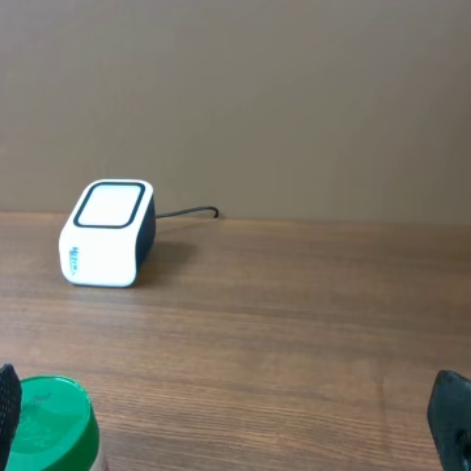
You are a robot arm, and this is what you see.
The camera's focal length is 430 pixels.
(1) In the wrist-mounted camera's picture, how far above or below the tool's aim does the green-lidded jar appear? [mm]
Solution: 105 down
(2) Is the gripper more to the left than the green-lidded jar is?
Solution: No
(3) Compute the distance along the gripper's forward axis from the finger tips to the green-lidded jar. [mm] Leave out the unit.
Solution: 70
